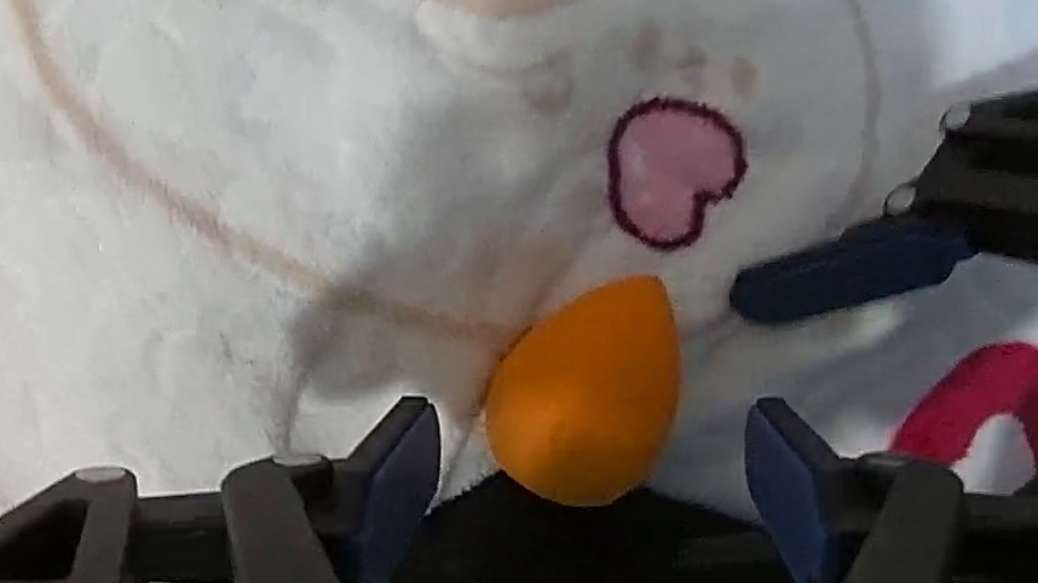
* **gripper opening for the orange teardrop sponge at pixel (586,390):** 46 mm
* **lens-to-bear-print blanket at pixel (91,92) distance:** 163 mm
